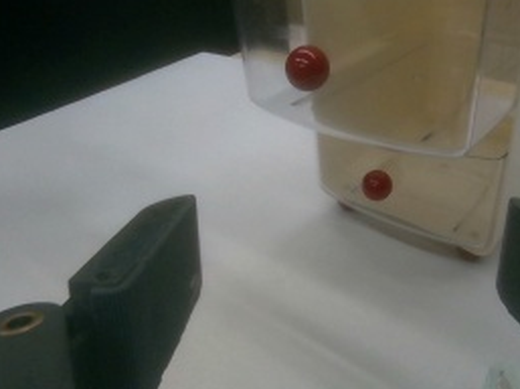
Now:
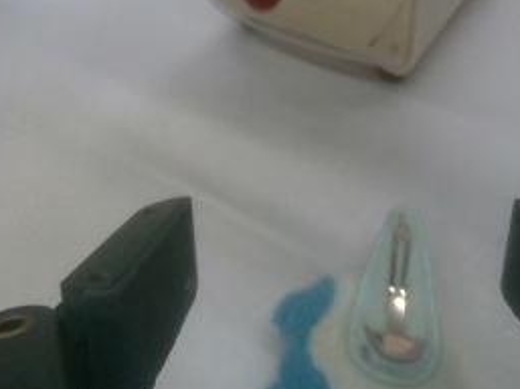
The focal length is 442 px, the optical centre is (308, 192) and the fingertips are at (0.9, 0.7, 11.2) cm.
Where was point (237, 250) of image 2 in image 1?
out of view
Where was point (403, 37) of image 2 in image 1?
[485, 227]
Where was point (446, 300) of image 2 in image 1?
out of view
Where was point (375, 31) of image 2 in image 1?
[457, 220]
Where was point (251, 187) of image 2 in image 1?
[353, 337]
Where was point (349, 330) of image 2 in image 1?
out of view
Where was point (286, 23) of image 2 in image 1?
[386, 209]
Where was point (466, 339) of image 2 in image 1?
out of view
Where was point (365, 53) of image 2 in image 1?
[450, 236]
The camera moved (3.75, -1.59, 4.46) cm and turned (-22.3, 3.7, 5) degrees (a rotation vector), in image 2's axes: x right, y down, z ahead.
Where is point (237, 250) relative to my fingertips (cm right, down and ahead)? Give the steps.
Match in image 1: out of view, so can't triangulate
Estimated depth ~ 18.4 cm
Right of the camera = (x - centre x) * depth / focal length = (237 - 308) * 18.4 / 442 = -3.0 cm
Down from the camera = (y - centre y) * depth / focal length = (250 - 192) * 18.4 / 442 = 2.4 cm
Offset = (right, down, depth) - fingertips = (-3.0, 2.4, 18.4) - (0.9, 0.7, 11.2) = (-3.9, 1.7, 7.2) cm
Would the fingertips close on that exact spot? no
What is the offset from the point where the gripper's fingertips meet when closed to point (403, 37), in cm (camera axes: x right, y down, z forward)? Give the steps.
Match in image 1: (485, 227)
Lens distortion: small
With the camera's turn undone = (485, 227) rotated by (22.3, -3.7, -5) degrees = (455, 37)
Shift in x = 455 - 403 = 52 px
Pixels from centre = 455 - 308 = 147 px
Depth = (focal length * move right - pixels from centre * move ahead) / shift = (442 * 3.75 - 147 * 4.46) / 52 = (1657.5 - 655.62) / 52 = 1001.88 / 52 = 19.3 cm
Right of the camera = (x - centre x) * depth / focal length = (403 - 308) * 19.3 / 442 = 4.1 cm
Down from the camera = (y - centre y) * depth / focal length = (37 - 192) * 19.3 / 442 = -6.8 cm
Offset = (right, down, depth) - fingertips = (4.1, -6.8, 19.3) - (0.9, 0.7, 11.2) = (3.2, -7.5, 8.1) cm
Would the fingertips close on that exact spot? no
